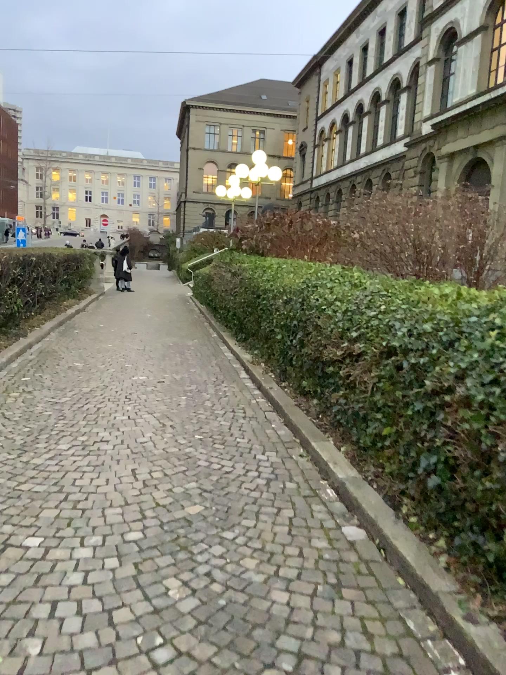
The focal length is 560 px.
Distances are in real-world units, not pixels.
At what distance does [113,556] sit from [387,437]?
1815mm

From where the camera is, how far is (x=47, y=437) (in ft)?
14.1

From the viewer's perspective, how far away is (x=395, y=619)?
229cm

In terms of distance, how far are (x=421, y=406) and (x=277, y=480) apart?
1.08 metres

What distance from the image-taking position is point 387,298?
455 centimetres

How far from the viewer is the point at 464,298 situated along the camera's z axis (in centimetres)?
378

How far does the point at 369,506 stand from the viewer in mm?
3180

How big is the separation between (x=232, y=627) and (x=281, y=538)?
78 centimetres

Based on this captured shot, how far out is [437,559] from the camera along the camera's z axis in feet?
8.77

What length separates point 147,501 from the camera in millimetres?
3258

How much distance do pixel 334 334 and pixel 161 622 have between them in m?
3.17

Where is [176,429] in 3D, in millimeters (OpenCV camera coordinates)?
(-620, 819, 4582)

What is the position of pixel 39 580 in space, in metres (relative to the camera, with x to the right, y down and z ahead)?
(-0.94, 1.10, 2.45)

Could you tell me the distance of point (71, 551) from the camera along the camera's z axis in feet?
8.82

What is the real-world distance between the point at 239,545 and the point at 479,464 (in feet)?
4.05

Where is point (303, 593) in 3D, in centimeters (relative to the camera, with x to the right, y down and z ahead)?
(22, 115, 244)

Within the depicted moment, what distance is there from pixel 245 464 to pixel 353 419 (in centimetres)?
89

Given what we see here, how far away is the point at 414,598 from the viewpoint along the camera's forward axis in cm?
242
